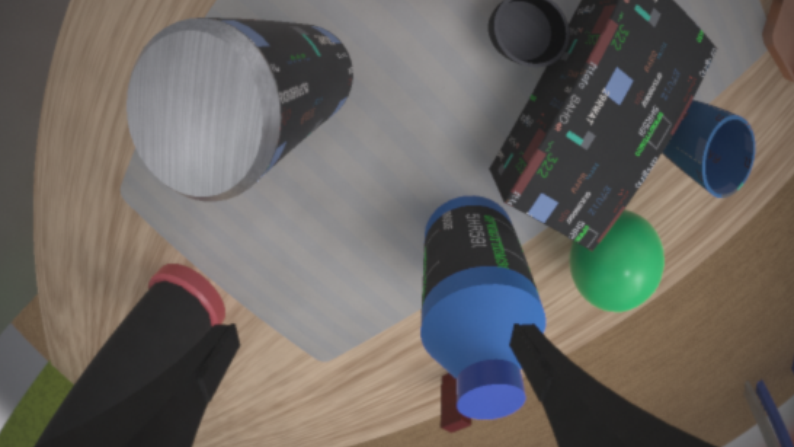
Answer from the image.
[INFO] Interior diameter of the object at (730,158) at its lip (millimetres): 45
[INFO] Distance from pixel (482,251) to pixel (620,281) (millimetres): 94
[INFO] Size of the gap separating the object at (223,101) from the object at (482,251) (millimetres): 94
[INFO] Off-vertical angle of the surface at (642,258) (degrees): 53
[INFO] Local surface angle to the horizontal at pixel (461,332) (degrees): 54
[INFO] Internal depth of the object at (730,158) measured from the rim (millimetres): 64
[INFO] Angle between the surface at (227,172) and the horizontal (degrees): 0
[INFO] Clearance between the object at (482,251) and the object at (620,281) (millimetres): 36
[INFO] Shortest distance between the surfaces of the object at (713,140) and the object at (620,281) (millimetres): 42
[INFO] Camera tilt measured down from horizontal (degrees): 60
